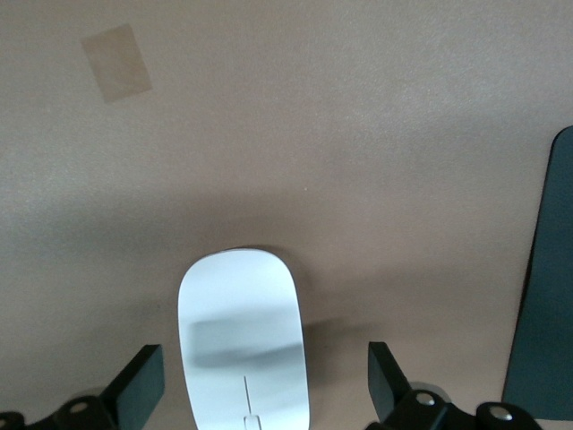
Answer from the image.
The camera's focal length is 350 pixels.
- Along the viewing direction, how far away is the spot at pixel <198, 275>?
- roughly 16.4 cm
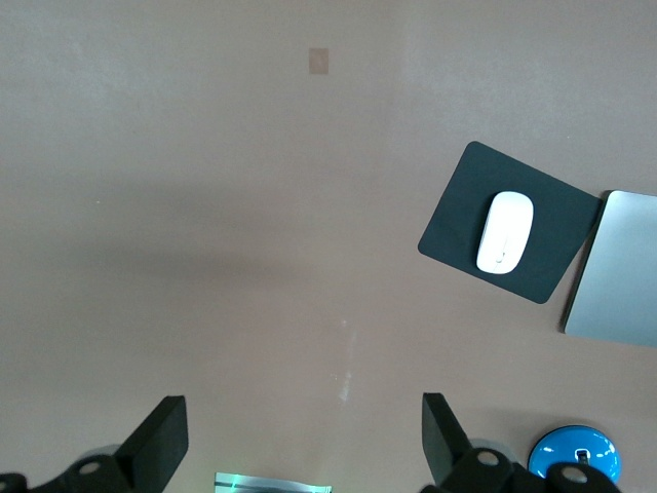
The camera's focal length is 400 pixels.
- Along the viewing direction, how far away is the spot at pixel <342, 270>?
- roughly 55.8 cm
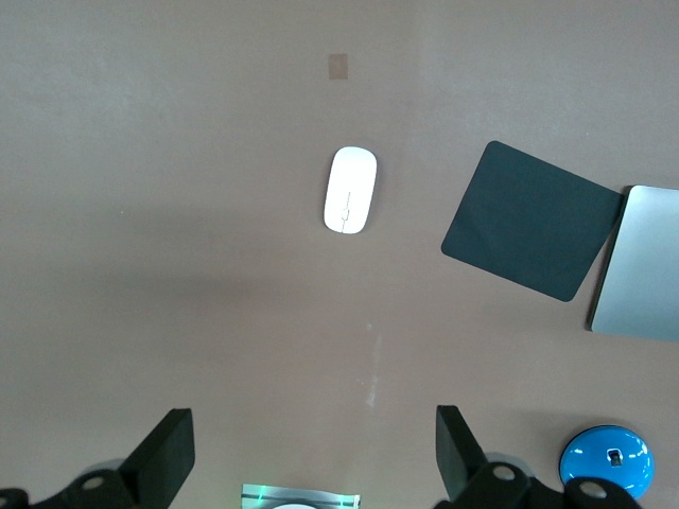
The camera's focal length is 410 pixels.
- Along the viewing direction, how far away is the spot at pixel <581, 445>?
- roughly 62.6 cm
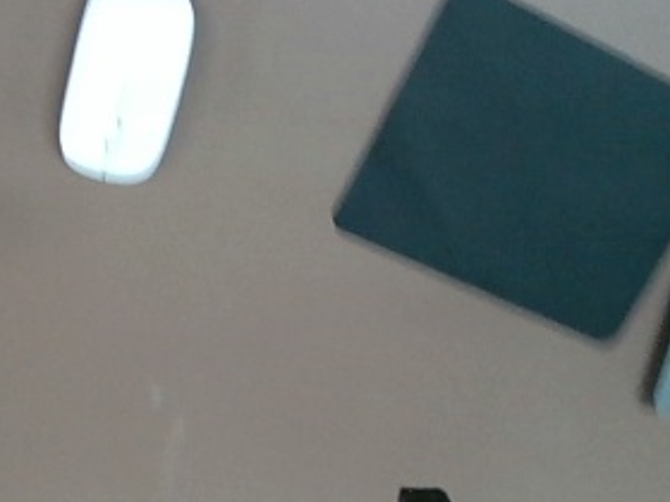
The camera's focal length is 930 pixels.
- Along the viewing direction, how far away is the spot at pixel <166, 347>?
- roughly 55.7 cm
